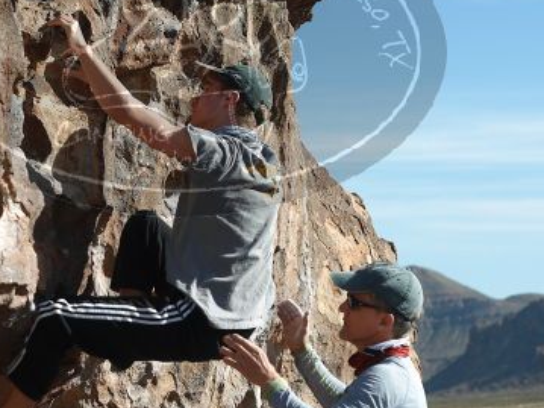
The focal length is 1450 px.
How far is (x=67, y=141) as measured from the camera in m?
6.65

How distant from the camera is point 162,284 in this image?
6.32 meters

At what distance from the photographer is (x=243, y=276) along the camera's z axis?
5.95m

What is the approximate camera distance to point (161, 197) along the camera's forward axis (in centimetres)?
730

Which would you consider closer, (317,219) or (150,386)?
(150,386)

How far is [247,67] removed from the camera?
6.22 meters

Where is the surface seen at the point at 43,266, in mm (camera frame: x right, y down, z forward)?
(-1003, 273, 6315)

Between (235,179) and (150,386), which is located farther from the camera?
(150,386)

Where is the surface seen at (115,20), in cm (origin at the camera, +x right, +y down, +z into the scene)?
(-80, -94, 740)

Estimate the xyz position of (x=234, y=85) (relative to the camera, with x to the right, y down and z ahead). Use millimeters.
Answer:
(-159, -495, 6080)

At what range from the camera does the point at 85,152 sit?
22.1ft

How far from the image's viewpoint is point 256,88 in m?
6.17

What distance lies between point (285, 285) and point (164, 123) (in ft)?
10.1

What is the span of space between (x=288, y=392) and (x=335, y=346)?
4.09 metres

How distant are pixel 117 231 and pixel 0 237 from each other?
103cm

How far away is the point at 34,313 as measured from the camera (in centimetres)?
607

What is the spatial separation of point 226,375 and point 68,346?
6.12 ft

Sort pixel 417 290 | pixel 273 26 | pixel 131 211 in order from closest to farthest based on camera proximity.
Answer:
pixel 417 290, pixel 131 211, pixel 273 26

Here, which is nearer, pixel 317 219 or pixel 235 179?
pixel 235 179

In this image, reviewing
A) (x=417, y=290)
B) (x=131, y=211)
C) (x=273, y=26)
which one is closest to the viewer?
(x=417, y=290)

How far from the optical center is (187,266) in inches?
233

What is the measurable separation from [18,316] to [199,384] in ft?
5.61

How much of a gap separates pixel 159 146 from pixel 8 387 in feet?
4.38
